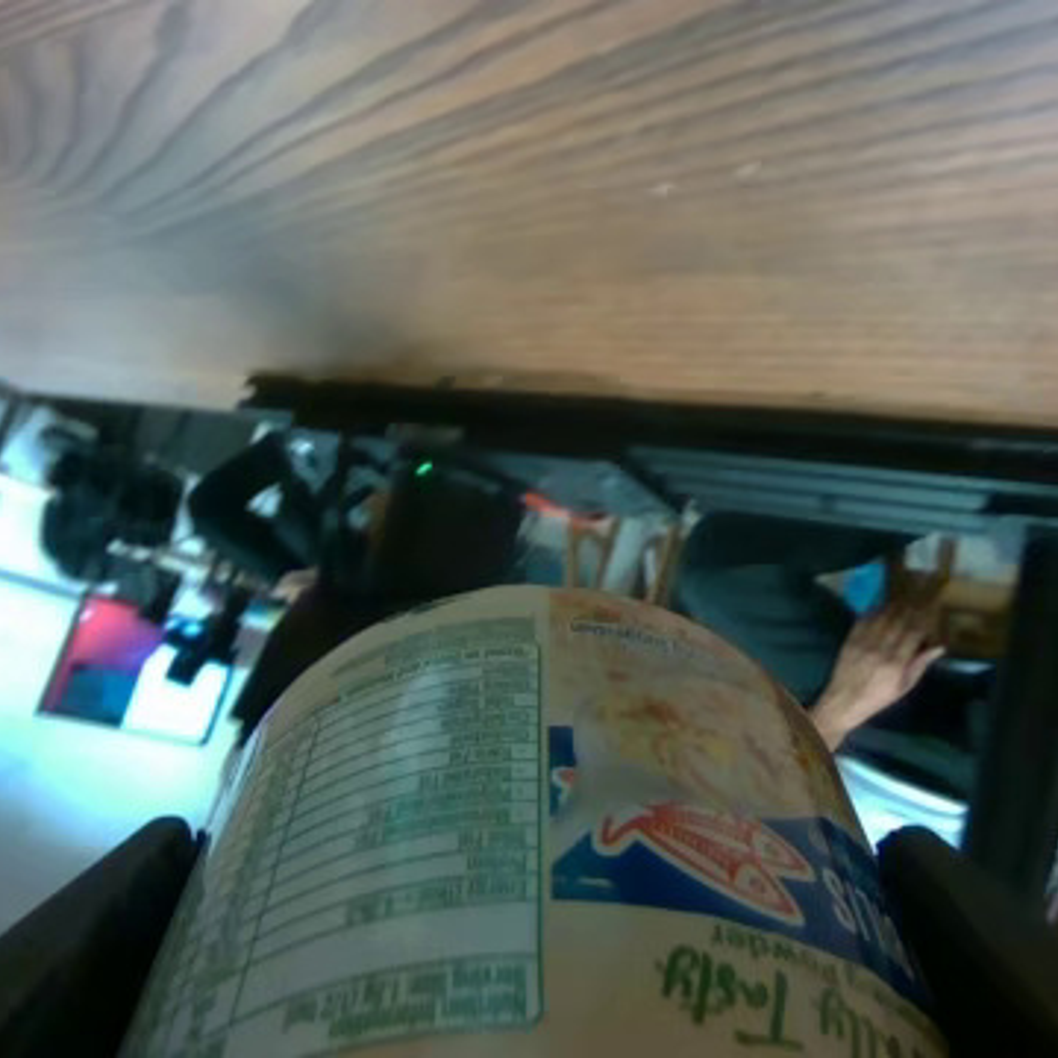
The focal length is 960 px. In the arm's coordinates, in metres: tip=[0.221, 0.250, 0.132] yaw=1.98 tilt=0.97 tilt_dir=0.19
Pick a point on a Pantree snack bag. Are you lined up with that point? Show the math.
Pantree snack bag: at (536, 865)
Spot straight below the gripper: (632, 653)
Offset right in the picture ~ -0.003 m
Offset up in the picture ~ 0.024 m (measured parallel to the ground, though from here the point appears below the landing spot)
Picture right, in the arm's axes = (cos(yaw), sin(yaw)) = (cos(1.98), sin(1.98)) = (-0.398, 0.917)
Picture up, in the arm's axes = (-sin(yaw), cos(yaw)) = (-0.917, -0.398)
Move = offset right * picture right + offset up * picture up = -0.003 * (-0.398, 0.917) + 0.024 * (-0.917, -0.398) = (-0.021, -0.012) m
Target = tip + move = (0.221, 0.250) + (-0.021, -0.012) = (0.200, 0.238) m
Length of the move = sqrt((-0.021)**2 + (-0.012)**2) = 0.024 m
Lined up (within 0.02 m)? 0.024 >= 0.02, so no
